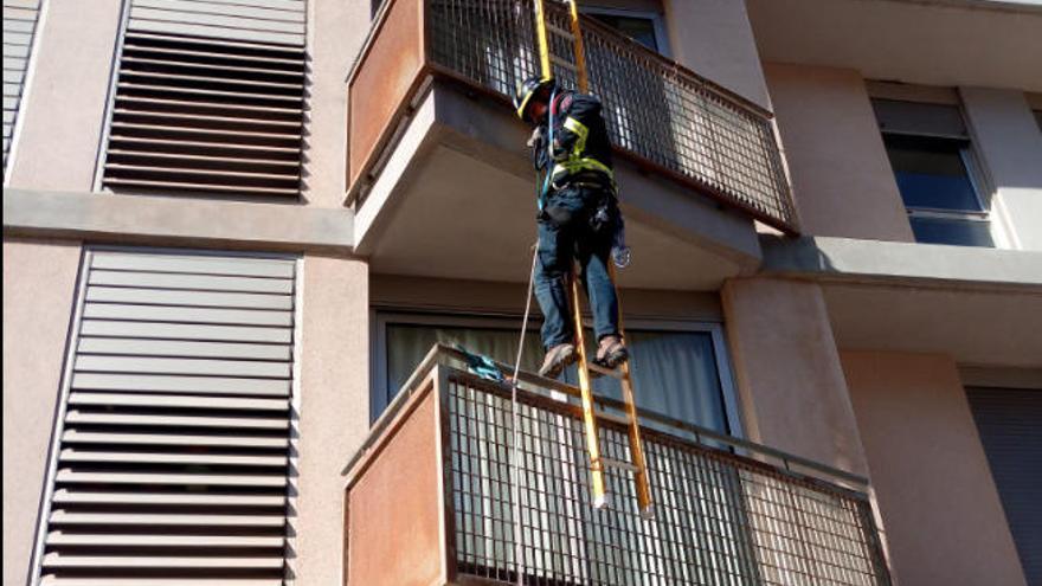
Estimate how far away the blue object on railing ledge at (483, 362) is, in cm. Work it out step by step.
Edges: (455, 351), (505, 373)
Physical span ≈ 29.3 cm
Apparent span = √((505 − 455)² + (373 − 351)²) = 55 px
Focal length ≈ 1250 px
Depth = focal length × physical span / apparent span = 1250 × 29.3 / 55 = 665.9 cm
